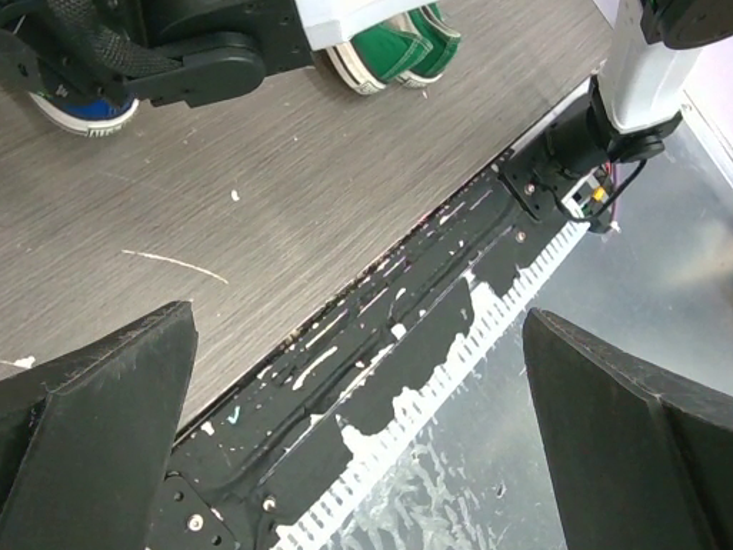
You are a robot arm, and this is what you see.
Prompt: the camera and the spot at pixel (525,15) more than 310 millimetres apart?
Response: yes

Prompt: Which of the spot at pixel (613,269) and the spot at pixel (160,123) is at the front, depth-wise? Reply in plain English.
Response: It looks like the spot at pixel (160,123) is nearer.

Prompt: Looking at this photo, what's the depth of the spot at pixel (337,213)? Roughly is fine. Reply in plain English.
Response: The spot at pixel (337,213) sits about 491 millimetres away.

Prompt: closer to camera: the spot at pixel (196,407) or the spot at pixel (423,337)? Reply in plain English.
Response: The spot at pixel (196,407).

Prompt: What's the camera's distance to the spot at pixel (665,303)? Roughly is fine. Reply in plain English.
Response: Depth: 658 millimetres.

